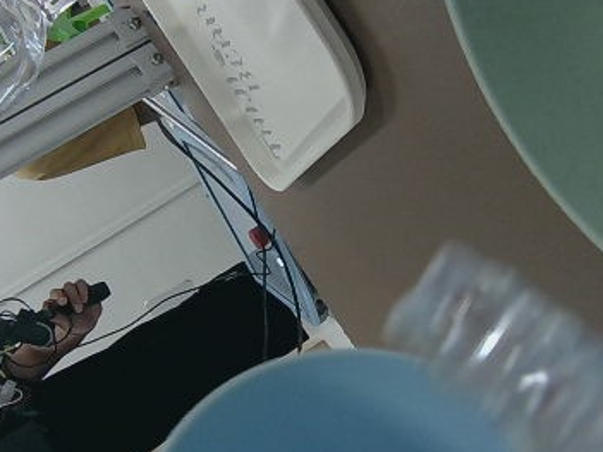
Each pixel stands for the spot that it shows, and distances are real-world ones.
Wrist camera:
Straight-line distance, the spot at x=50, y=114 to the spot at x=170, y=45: 10.5 centimetres.
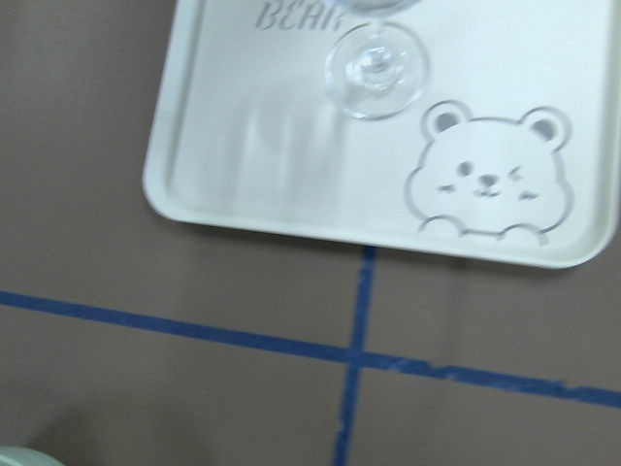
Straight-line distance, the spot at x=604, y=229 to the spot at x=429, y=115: 13.3 centimetres.
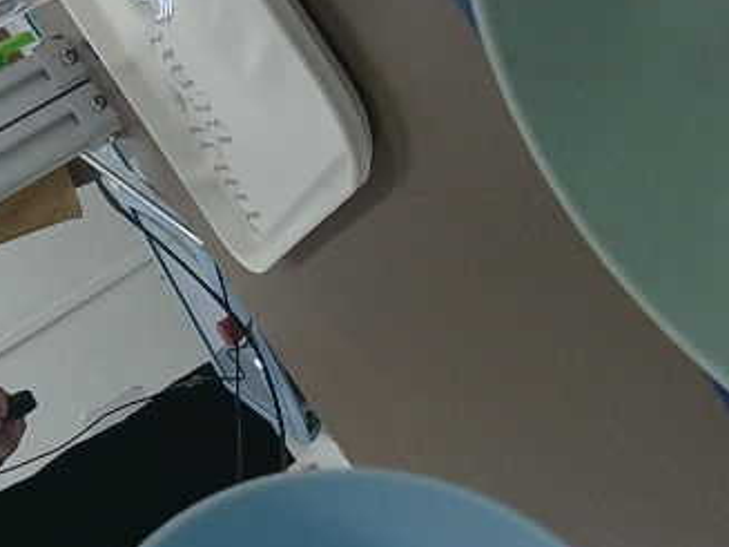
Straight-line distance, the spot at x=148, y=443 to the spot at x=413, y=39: 135.5 centimetres.
